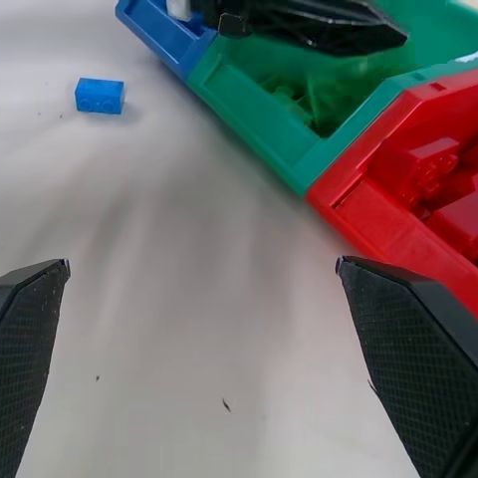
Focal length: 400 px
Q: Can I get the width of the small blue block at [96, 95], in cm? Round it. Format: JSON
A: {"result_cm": 2}
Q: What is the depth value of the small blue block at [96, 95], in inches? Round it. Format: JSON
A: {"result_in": 10}
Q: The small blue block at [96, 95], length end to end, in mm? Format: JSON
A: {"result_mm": 33}
